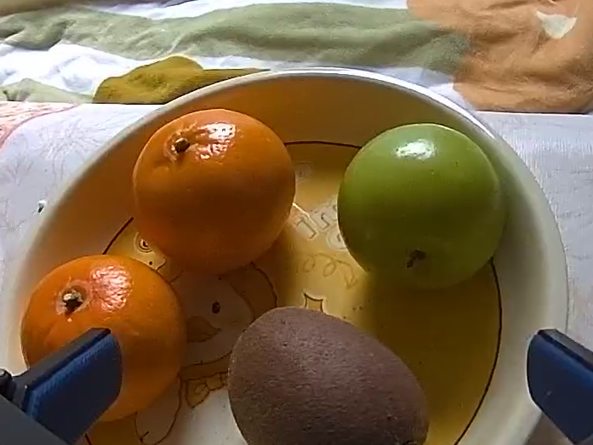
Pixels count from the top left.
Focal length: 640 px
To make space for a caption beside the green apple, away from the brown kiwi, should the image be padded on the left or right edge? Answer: Right.
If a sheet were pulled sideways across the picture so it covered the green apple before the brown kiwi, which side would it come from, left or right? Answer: Right.
